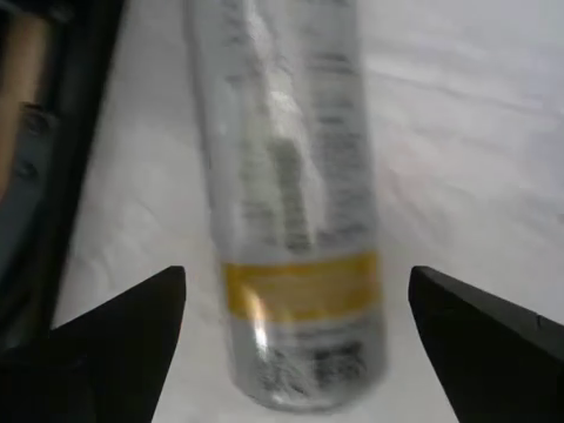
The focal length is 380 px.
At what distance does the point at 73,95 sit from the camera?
5.97 inches

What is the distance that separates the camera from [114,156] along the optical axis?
0.17 m

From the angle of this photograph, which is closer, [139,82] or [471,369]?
[471,369]

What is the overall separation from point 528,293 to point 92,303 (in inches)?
7.80

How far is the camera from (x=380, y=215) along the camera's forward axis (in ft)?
0.54

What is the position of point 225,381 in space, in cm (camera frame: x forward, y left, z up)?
(17.8, 2.7, -8.1)

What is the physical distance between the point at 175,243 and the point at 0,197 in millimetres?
75

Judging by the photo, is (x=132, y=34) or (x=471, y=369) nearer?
(x=471, y=369)

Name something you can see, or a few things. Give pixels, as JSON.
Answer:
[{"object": "silver can", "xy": [291, 200]}]

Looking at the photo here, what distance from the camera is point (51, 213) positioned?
15.6 cm

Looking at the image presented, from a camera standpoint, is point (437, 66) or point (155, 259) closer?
point (437, 66)

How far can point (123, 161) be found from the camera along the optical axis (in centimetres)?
17.3

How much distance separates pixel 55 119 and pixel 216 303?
10.5 centimetres

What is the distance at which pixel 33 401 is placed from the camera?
1.77 inches

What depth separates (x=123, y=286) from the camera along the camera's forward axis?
182 mm

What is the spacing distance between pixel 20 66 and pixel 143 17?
61 millimetres

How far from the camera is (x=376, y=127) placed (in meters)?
0.16

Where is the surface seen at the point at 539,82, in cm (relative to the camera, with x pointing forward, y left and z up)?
(15.3, -10.0, 5.0)
